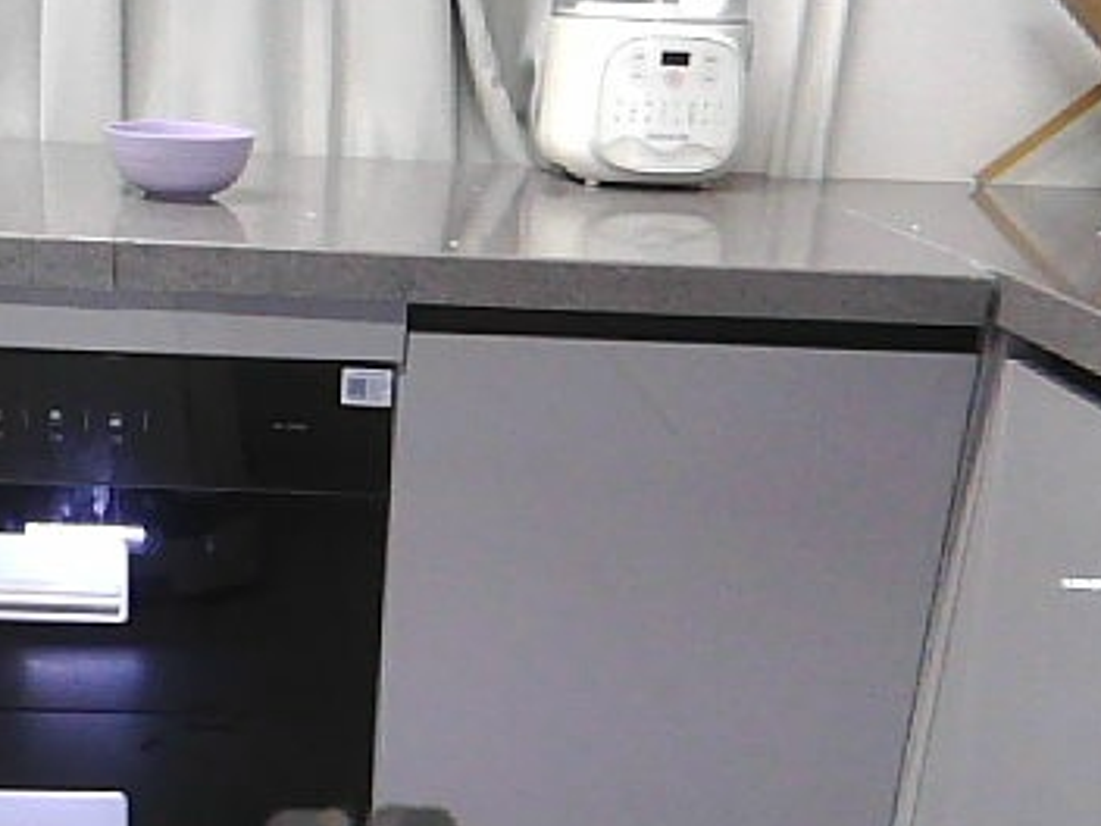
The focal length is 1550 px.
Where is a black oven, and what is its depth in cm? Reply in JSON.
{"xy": [23, 617], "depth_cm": 128.7}
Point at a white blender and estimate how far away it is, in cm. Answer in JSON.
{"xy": [639, 98], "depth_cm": 156.1}
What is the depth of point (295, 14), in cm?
174.1
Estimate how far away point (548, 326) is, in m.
1.216
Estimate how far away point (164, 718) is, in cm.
132.5
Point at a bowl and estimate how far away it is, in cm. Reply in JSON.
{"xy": [173, 161], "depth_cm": 133.0}
